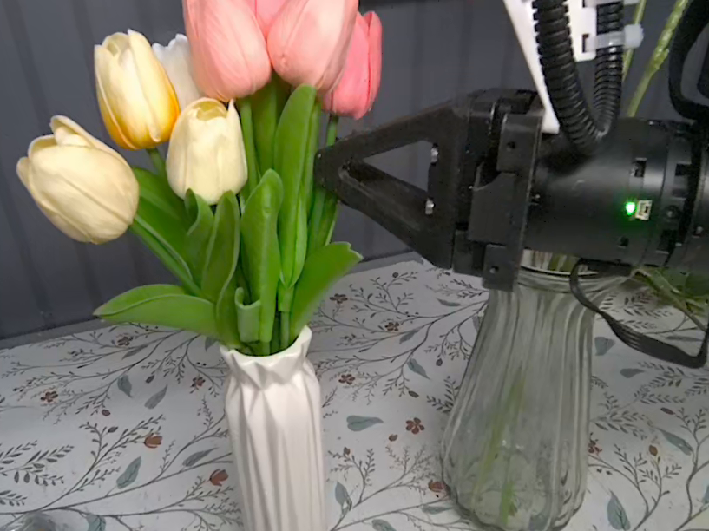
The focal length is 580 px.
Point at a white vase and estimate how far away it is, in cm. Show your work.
Pixel: (275, 449)
Opposite edges: (234, 460), (325, 451)
Apparent span = √((325 − 234)² + (460 − 451)²) = 91 px
Real span ≈ 5.5 cm
Distance = focal length × real span ÷ apparent span = 580 × 5.5 ÷ 91 = 35.1 cm
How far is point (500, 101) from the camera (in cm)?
23.5
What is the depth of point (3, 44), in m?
0.513
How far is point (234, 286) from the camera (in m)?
0.281
